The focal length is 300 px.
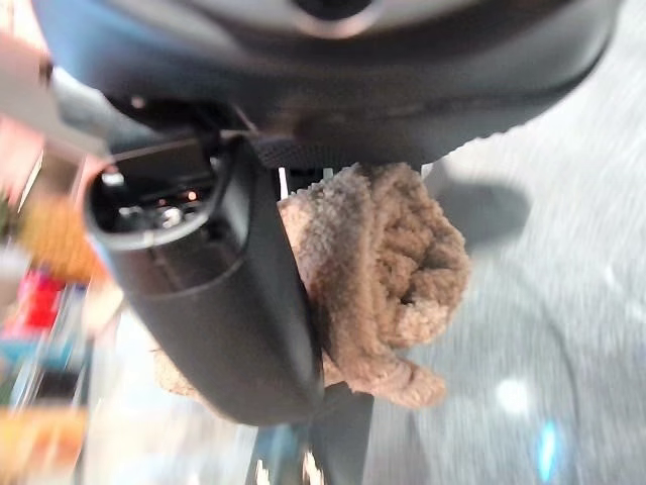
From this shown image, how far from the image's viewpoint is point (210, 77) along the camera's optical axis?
0.162ft

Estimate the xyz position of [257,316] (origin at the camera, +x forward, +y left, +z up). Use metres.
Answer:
(0.073, 0.015, -0.016)

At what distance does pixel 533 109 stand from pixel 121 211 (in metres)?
0.090

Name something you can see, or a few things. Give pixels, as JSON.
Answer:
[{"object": "cloth", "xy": [379, 278]}]

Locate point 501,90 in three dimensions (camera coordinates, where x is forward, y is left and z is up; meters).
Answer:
(0.057, -0.034, 0.029)

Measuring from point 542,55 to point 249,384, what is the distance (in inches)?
3.58

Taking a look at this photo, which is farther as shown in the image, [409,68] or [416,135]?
[416,135]

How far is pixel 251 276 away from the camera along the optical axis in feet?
0.222

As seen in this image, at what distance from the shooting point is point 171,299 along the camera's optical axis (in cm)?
6.3

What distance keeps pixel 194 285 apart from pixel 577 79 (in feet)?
0.277

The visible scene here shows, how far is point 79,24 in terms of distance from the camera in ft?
0.137

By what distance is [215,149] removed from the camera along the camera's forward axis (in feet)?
0.207

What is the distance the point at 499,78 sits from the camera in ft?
0.174

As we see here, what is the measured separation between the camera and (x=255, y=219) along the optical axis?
0.067m

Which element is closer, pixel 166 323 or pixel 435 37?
pixel 435 37

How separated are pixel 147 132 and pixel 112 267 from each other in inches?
1.05

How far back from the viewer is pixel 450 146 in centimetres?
7.8
